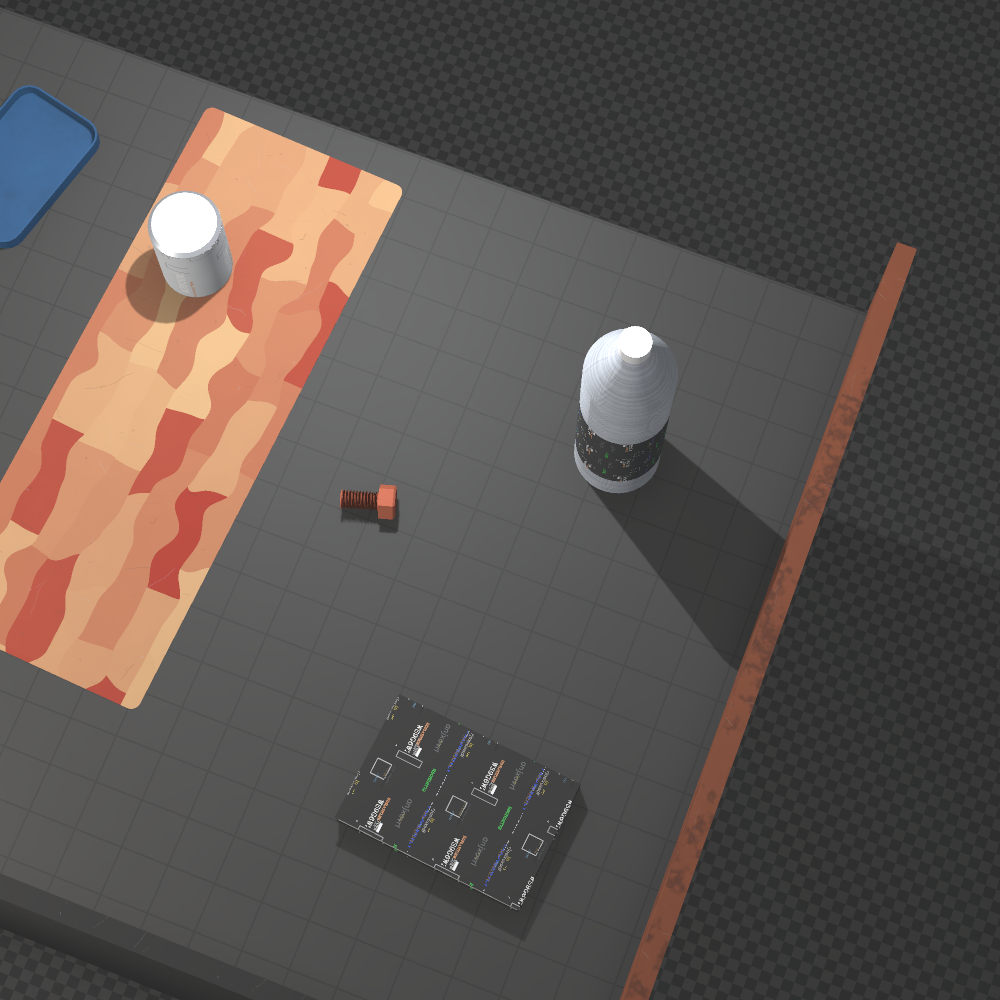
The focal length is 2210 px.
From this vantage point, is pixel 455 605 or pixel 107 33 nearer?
pixel 455 605

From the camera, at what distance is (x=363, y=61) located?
3.347 m

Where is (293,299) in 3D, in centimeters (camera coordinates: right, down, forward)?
(-21.6, -20.9, 231.1)

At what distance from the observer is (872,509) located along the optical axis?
123.62 inches

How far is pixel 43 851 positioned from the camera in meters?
2.142

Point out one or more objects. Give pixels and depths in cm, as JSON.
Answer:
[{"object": "bottle", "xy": [624, 409], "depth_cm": 202.1}, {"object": "book", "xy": [458, 802], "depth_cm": 213.4}]

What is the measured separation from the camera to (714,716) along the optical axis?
218.2cm

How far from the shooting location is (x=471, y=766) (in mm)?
2145

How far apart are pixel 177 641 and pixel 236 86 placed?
136.6cm

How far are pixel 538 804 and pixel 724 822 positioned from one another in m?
0.927

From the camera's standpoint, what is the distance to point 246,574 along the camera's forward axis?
2.224 metres

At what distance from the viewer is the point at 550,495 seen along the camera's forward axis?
2249 millimetres

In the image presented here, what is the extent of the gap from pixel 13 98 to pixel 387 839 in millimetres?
893

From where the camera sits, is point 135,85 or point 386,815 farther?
point 135,85

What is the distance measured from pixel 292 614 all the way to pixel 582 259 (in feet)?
1.587

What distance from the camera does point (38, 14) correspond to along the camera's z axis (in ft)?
11.053

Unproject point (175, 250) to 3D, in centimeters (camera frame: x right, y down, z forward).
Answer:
(-32.4, -24.9, 220.8)

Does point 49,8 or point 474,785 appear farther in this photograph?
point 49,8
